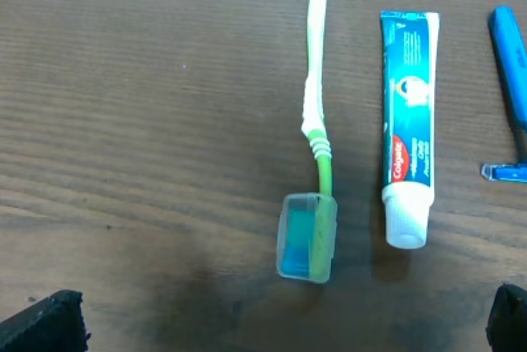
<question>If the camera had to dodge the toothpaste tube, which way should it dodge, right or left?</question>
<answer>Left.</answer>
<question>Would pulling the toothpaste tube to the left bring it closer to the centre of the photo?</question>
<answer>Yes.</answer>
